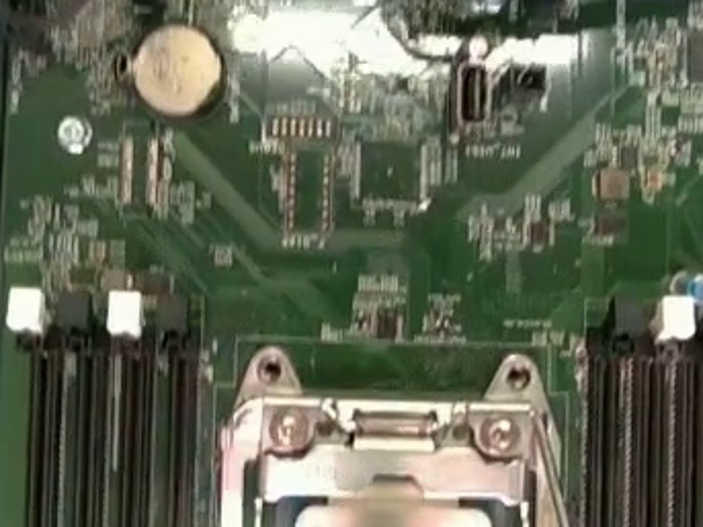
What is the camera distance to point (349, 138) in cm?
18.6

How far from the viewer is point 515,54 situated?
0.188 m

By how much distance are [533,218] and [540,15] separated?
4.7 centimetres

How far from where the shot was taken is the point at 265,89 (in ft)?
0.610

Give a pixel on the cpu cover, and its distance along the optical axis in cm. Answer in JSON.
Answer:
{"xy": [390, 429], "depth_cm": 17.7}

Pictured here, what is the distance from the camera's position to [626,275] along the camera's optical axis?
0.187 m

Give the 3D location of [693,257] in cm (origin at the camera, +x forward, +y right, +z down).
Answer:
(18.8, 7.8, -0.1)

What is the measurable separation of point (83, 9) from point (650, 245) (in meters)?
0.141

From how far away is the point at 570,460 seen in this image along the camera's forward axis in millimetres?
182

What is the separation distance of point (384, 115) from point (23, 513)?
0.395 feet

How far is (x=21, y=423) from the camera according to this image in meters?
0.179

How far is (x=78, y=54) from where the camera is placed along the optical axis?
0.607 feet

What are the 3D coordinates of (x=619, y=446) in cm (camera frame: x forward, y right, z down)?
(18.2, 6.0, 4.1)

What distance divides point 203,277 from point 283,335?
2.2cm

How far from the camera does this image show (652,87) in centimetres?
18.9
